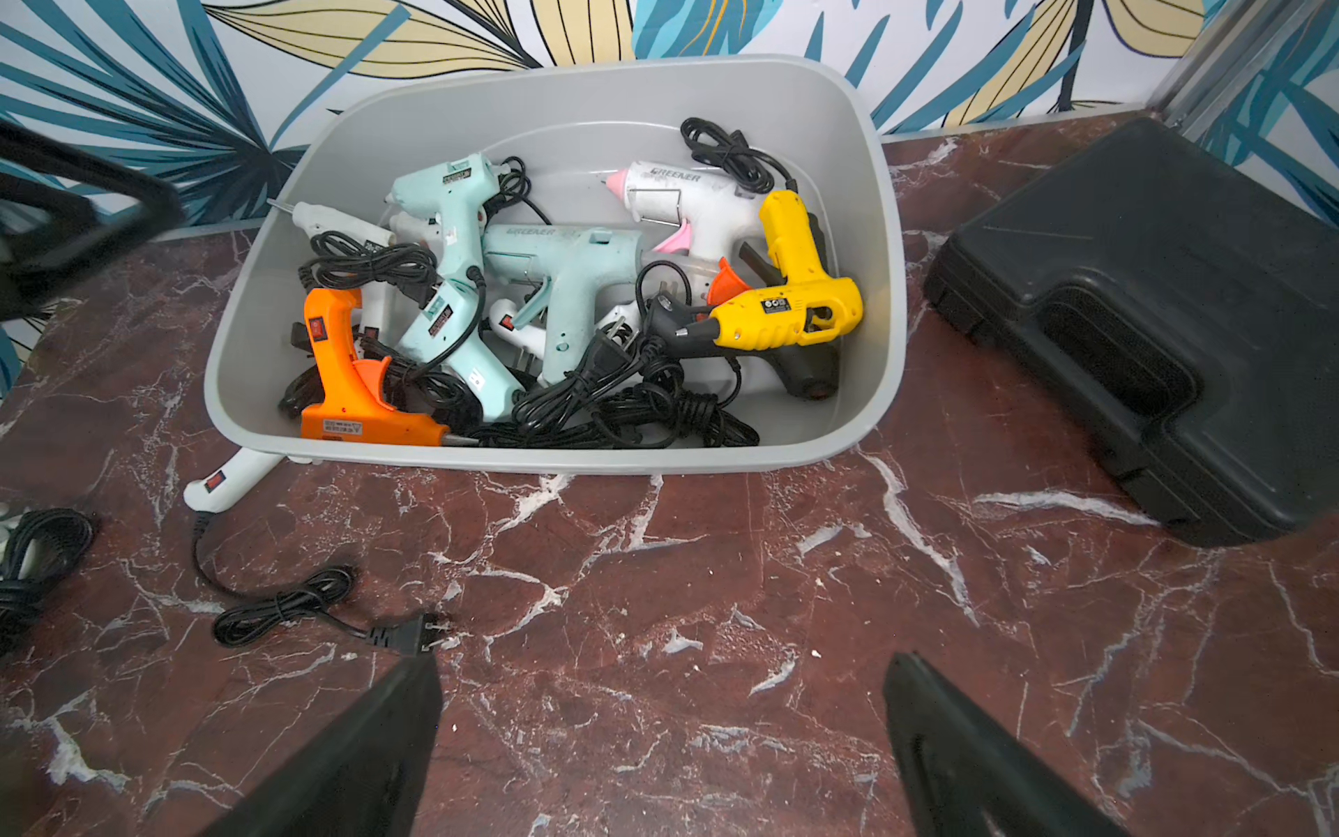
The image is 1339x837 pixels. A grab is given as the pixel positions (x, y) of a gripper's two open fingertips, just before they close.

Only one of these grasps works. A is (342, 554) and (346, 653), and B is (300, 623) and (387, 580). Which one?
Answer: A

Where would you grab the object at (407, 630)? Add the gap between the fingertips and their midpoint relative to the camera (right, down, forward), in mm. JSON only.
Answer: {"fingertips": [[327, 643], [351, 550]], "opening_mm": 59, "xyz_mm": [-228, 123, 337]}

